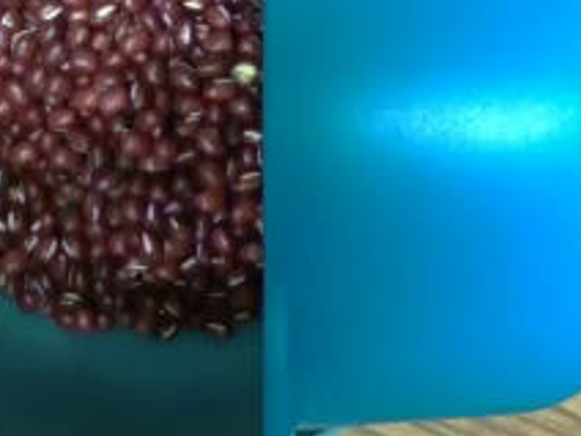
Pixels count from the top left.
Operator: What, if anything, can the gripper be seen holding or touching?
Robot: Nothing visible; no gripper in view
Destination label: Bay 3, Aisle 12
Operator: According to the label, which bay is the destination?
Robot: The destination is Bay 3.
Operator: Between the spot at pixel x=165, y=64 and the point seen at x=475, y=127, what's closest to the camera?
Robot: the point seen at x=475, y=127
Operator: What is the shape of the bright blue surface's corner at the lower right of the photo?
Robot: The corner is rounded.
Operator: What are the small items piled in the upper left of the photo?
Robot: Dark red beans
